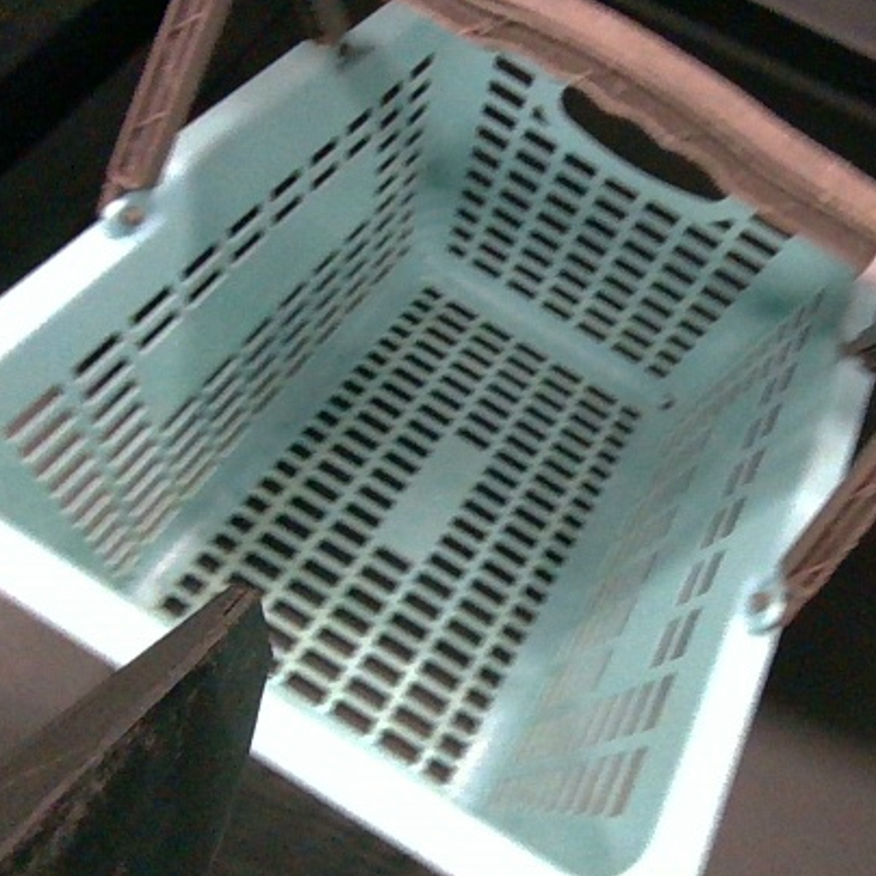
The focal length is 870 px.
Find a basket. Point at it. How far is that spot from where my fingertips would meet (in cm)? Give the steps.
Where the fingertips would meet: pixel (611, 613), depth ~ 10.2 cm
Basket: pixel (389, 356), depth ~ 54.0 cm
Forward = object depth - fingertip depth = 54.0 - 10.2 = 43.8 cm
Right of the fingertips ~ -10.0 cm
Down from the fingertips ~ -6.8 cm
Total distance = sqrt(forward**2 + right**2 + down**2) = sqrt(43.8**2 + (-10.0)**2 + (-6.8)**2) = 45.4 cm
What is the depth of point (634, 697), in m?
0.333
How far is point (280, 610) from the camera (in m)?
0.447
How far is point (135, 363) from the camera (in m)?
0.332
